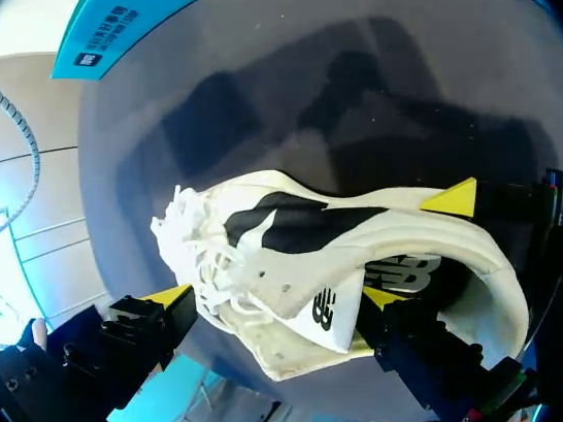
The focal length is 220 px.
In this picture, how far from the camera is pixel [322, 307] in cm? 9.0
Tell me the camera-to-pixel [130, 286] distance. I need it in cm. 40.5
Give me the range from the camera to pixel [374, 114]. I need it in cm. 14.3
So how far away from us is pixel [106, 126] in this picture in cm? 31.2
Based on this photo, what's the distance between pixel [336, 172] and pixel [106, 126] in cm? 44.6
